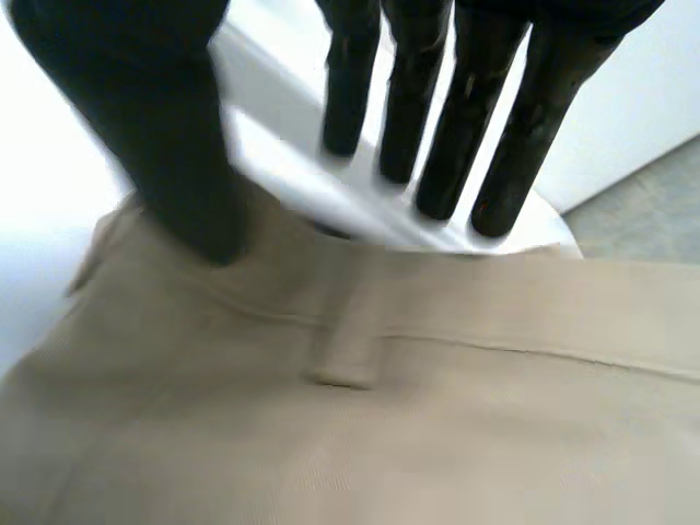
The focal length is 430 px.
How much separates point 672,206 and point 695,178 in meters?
0.05

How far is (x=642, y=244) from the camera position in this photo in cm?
70.5

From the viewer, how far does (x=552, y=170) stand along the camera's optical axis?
75.4 cm

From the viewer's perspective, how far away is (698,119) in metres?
0.68

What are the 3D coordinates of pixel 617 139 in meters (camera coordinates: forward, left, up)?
(0.708, -0.450, 0.198)

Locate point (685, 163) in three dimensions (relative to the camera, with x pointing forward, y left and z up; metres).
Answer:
(0.711, -0.565, 0.159)

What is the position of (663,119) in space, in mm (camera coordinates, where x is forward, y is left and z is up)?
(680, -506, 222)

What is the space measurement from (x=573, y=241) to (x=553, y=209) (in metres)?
0.07

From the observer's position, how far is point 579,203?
820 mm

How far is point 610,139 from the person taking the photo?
70.8 cm

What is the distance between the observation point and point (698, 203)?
665 millimetres

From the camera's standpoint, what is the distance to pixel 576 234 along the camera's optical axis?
0.81 meters

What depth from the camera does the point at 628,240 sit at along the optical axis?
2.383 ft

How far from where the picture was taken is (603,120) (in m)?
0.68
